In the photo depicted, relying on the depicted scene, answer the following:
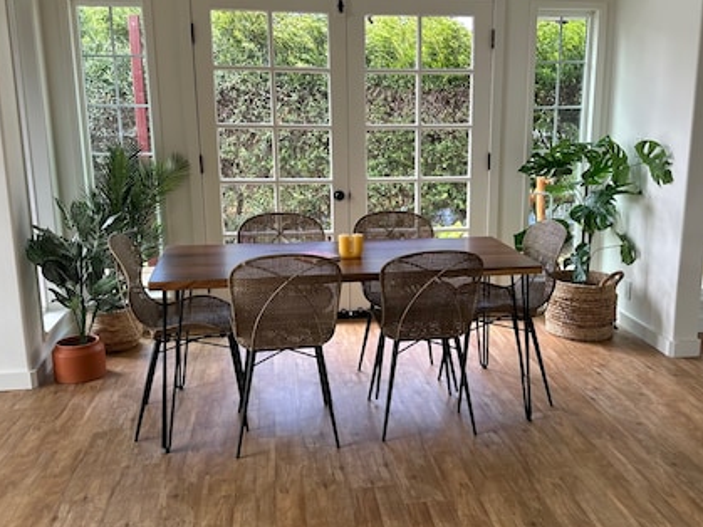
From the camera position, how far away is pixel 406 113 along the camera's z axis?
4.66 meters

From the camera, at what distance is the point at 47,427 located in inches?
131

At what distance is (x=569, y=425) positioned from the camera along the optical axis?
3178 mm

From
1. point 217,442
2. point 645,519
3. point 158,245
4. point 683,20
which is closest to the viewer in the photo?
point 645,519

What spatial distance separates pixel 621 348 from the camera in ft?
13.8

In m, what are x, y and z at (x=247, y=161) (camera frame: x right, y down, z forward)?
(-0.66, -0.65, 4.63)

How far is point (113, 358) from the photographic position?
13.9 feet

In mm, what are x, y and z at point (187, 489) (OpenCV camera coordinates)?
(-615, 851, 2751)

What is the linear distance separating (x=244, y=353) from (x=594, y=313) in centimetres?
215

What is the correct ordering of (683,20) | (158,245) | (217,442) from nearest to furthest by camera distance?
(217,442) → (683,20) → (158,245)

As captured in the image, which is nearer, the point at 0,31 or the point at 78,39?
the point at 0,31

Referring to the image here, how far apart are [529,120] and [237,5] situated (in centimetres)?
198

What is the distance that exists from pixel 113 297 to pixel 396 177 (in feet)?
6.25

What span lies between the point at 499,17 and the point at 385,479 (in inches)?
121

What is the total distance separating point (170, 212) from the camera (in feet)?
15.1

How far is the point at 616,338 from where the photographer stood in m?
4.40

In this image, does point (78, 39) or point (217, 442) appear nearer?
point (217, 442)

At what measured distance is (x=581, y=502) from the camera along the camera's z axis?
2.55 m

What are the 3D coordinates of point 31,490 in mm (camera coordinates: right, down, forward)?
(-1193, 851, 2777)

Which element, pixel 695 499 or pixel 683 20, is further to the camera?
pixel 683 20

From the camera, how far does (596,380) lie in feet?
12.1

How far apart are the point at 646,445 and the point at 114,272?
290cm

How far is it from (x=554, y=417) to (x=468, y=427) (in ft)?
1.38
